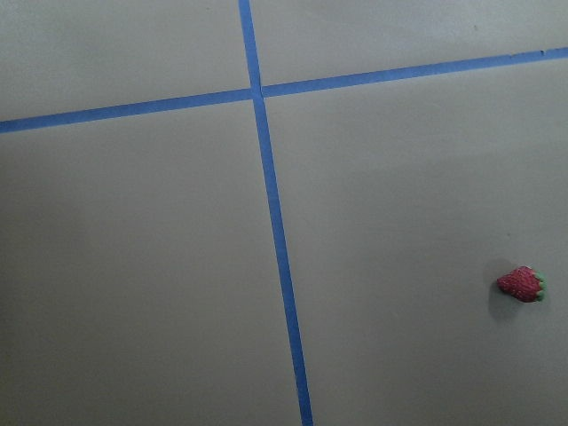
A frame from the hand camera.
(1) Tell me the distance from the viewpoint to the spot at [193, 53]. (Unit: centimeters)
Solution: That's 35.9 centimeters.
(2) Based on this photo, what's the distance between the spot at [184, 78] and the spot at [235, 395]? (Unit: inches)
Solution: Straight line: 11.0 inches.
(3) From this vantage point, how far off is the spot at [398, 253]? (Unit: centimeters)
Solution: Roughly 36.8 centimeters from the viewpoint.
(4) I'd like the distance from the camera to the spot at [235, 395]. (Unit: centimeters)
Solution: Looks like 35.9 centimeters.
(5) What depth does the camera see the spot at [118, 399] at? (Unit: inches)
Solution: 13.9 inches from the camera.
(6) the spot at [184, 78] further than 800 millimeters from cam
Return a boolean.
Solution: false
